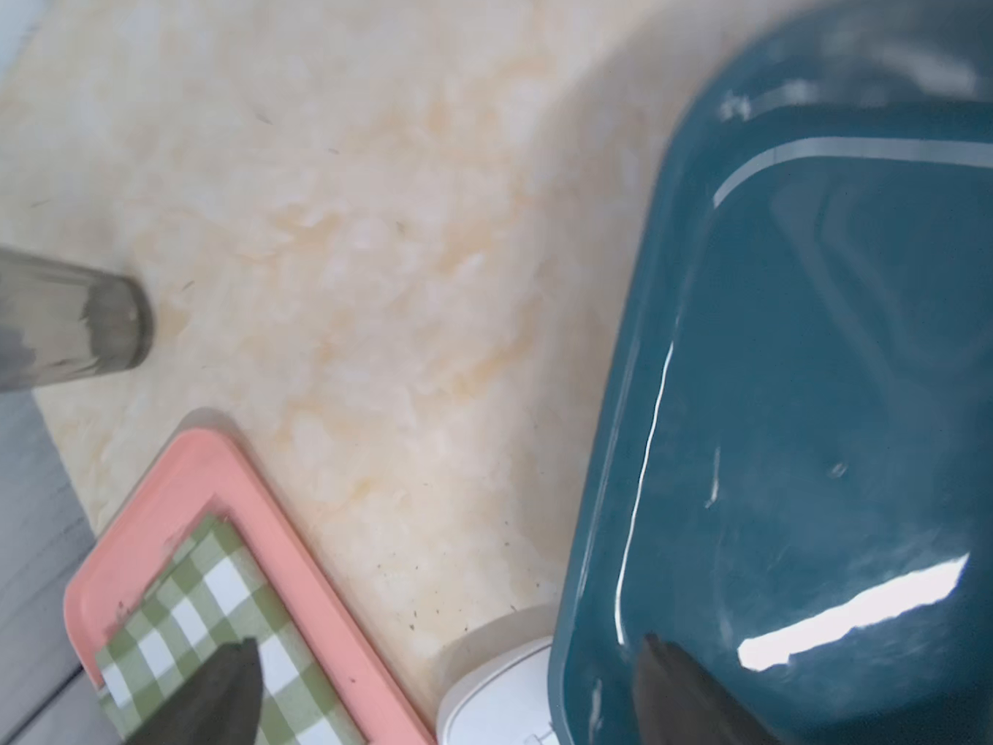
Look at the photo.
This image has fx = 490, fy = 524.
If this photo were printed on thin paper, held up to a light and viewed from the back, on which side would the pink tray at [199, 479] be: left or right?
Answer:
right
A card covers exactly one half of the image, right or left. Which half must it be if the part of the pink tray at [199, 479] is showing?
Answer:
right
